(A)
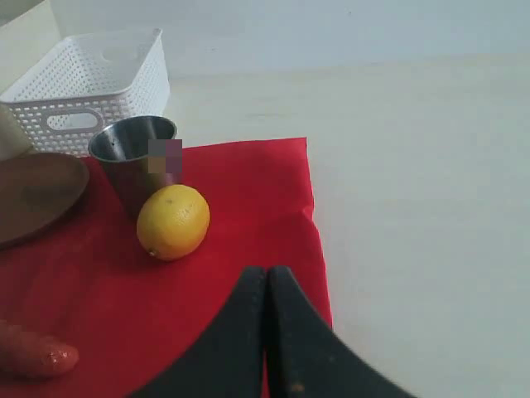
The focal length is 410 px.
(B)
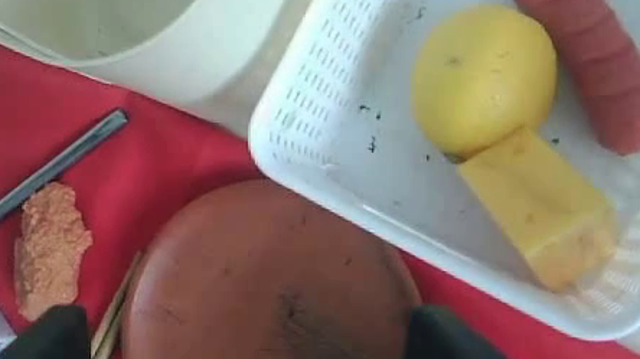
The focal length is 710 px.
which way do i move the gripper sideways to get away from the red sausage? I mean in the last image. Left
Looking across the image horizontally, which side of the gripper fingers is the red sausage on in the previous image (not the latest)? Left
